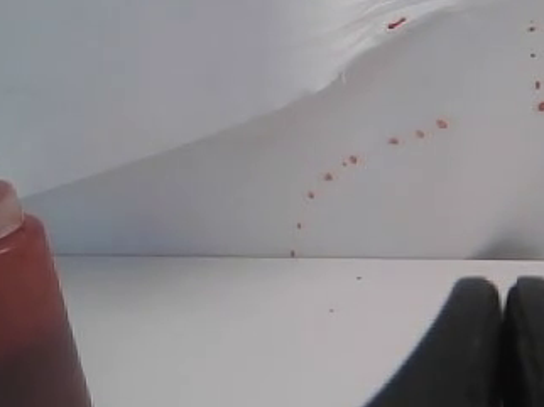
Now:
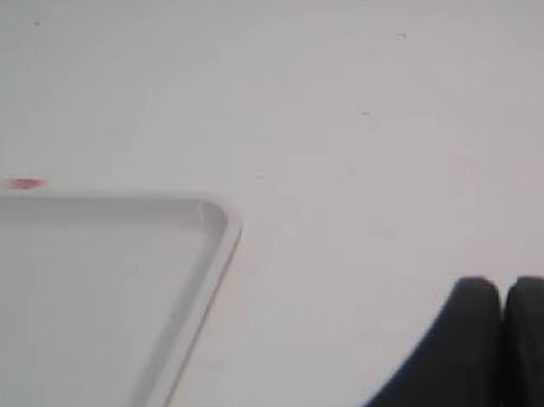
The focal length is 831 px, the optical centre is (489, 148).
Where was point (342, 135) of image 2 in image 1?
out of view
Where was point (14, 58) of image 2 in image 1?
[310, 352]
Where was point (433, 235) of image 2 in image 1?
out of view
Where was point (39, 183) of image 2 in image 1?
out of view
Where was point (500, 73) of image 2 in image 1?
out of view
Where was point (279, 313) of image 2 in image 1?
out of view
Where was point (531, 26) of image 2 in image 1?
out of view
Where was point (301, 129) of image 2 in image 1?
out of view
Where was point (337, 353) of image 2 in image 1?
out of view
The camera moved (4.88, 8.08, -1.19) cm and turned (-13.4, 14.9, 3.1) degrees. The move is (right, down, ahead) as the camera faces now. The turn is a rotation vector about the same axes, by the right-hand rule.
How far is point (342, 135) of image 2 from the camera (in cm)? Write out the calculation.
Match in image 1: out of view, so can't triangulate
Estimated depth: about 49.1 cm
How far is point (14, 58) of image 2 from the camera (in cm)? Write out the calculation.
Match in image 1: (310, 352)
Lens distortion: too large to triangulate
Estimated depth: about 57.2 cm
